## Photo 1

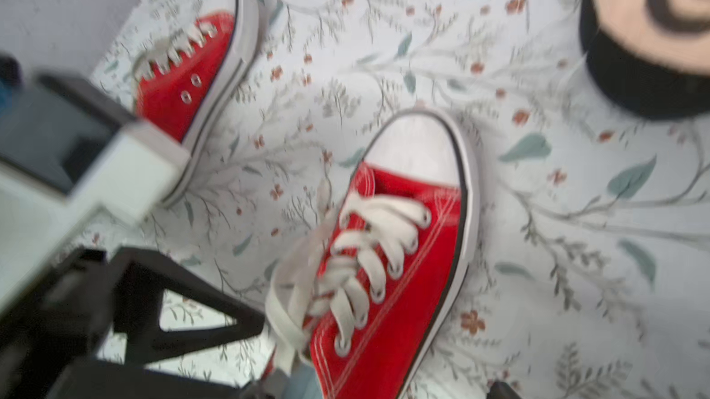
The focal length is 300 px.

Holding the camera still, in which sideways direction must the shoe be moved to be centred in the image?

right

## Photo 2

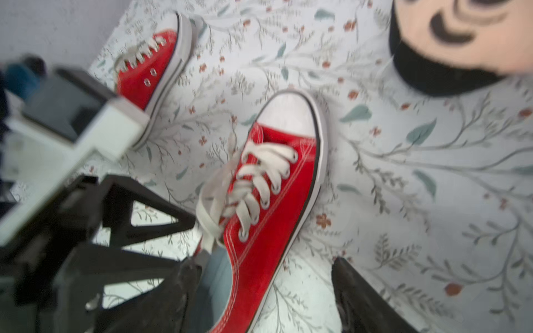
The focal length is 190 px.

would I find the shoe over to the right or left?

left

